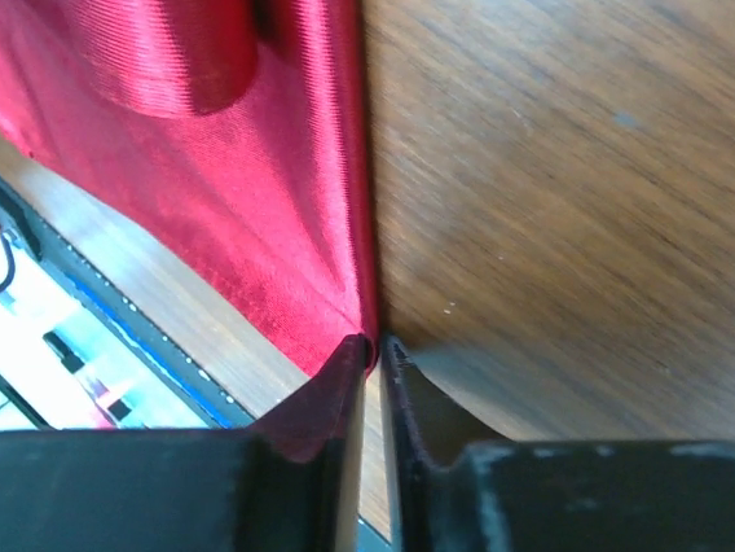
When you look at this picture and think about how far things are from the camera, which would you say is nearer, pixel x=594, y=355 or pixel x=91, y=302?

pixel x=594, y=355

How far into the scene is pixel x=372, y=458, counting from the camera?

22.7cm

What's the length of the vector from pixel x=372, y=458 to pixel x=91, y=302?

29.5cm

Looking at this photo, what's the depth of pixel x=700, y=388?

8.9cm

